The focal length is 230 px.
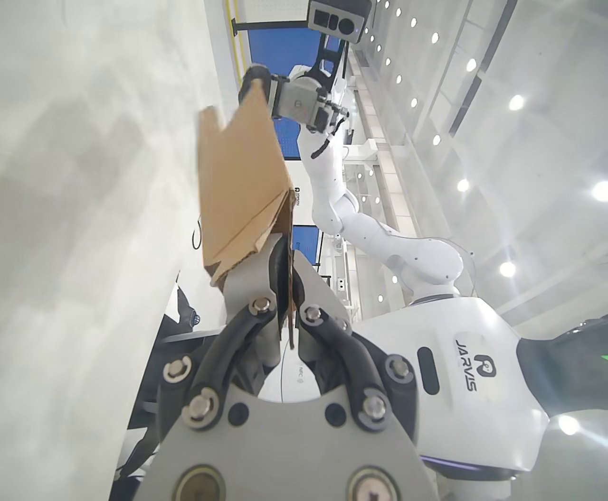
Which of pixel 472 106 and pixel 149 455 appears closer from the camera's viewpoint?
pixel 149 455

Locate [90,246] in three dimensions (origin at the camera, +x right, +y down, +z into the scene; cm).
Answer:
(-18.1, -0.8, 19.9)

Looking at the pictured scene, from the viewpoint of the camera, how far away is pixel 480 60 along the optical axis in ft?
11.820

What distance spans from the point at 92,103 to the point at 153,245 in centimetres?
16.3

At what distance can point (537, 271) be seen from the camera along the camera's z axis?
3182mm

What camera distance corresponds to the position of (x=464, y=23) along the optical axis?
147.46 inches

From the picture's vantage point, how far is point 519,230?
3.398 metres

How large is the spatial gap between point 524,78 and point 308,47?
11.502ft

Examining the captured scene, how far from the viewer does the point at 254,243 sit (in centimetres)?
9.5

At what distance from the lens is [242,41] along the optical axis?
7.197ft

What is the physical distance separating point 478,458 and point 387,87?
26.351 ft

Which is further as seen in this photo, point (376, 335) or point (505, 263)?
point (505, 263)

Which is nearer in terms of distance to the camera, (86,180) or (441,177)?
(86,180)

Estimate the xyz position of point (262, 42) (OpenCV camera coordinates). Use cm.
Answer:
(-28.0, -215.7, 219.8)

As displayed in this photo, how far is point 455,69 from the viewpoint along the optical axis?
13.541 ft

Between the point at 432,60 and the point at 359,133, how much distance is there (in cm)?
218.1

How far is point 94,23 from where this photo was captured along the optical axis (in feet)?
0.566

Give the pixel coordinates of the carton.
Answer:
(242, 190)
